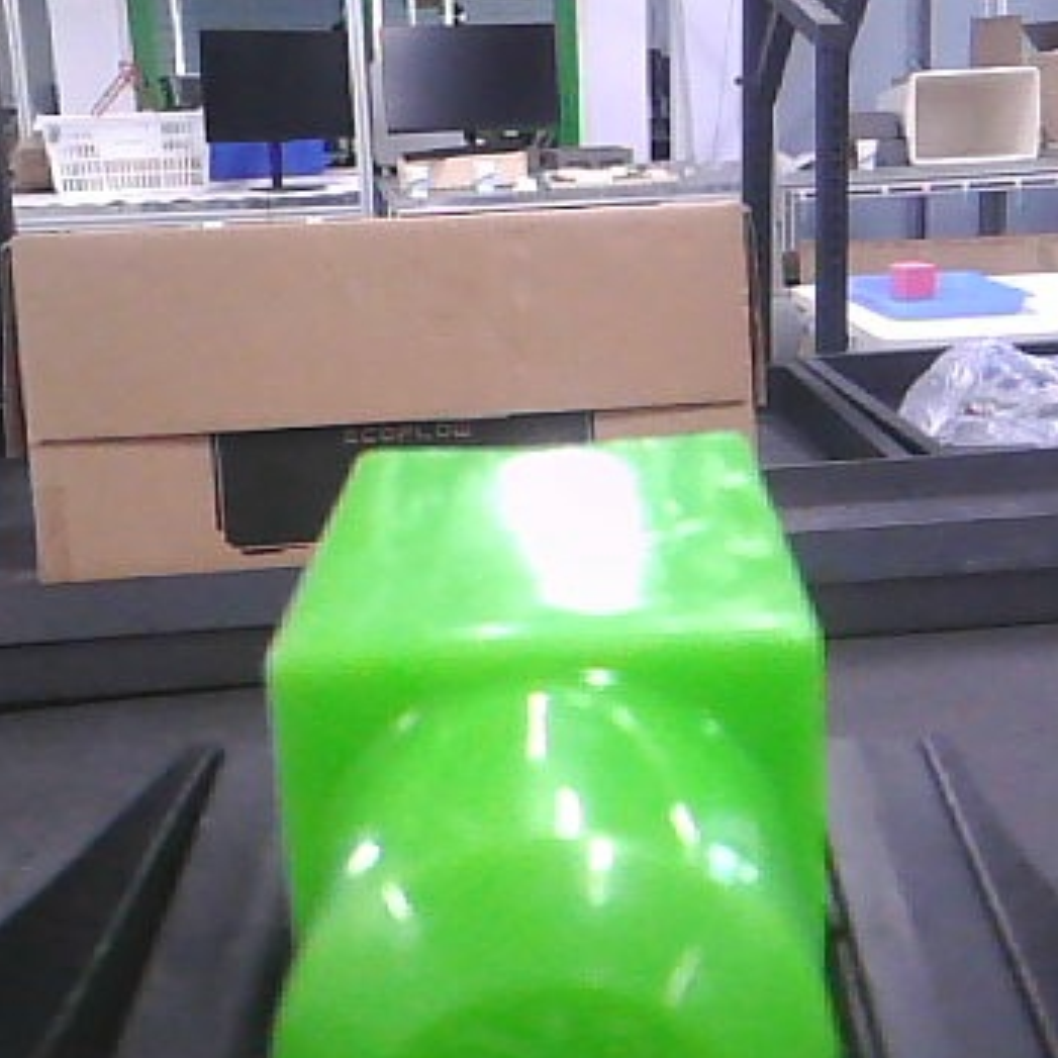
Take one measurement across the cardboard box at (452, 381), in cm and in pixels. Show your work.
Physical size ≈ 44.5 cm
Edge pixels: (23, 409), (752, 363)
Size in the image = √((752 - 23)² + (409 - 363)²) = 730 px
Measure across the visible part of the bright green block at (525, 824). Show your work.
Physical size ≈ 3.2 cm
Edge pixels: (287, 826), (824, 822)
Size in the image = √((824 - 287)² + (826 - 822)²) = 537 px
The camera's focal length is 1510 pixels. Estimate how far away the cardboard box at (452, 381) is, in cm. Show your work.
Distance from the camera = focal length · physical size / size in the image = 1510 · 44.5 / 730 = 92.0 cm
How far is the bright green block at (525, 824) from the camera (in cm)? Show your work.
Distance from the camera = focal length · physical size / size in the image = 1510 · 3.2 / 537 = 9.0 cm
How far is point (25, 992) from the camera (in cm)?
8.3
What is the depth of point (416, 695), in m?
0.091
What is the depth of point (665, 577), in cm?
9.7
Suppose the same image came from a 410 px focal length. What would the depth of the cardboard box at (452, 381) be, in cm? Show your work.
Distance from the camera = focal length · physical size / size in the image = 410 · 44.5 / 730 = 25.0 cm
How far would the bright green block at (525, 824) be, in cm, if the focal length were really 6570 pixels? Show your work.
Distance from the camera = focal length · physical size / size in the image = 6570 · 3.2 / 537 = 39.2 cm
